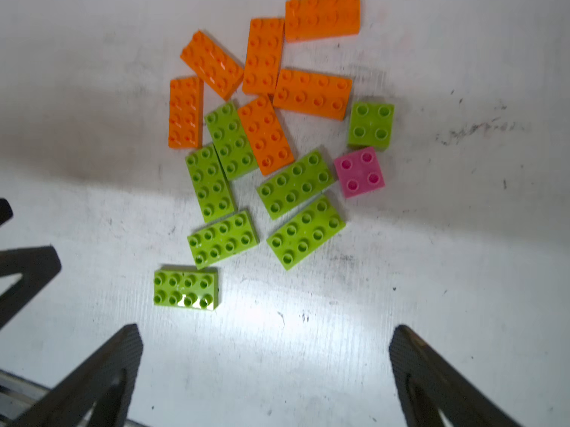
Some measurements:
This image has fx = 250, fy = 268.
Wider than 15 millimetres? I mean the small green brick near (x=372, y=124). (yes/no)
yes
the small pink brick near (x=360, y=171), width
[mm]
33
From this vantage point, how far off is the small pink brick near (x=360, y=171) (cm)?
20.7
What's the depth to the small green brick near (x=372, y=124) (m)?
0.208
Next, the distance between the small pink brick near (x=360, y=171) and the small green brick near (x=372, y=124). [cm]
3.7
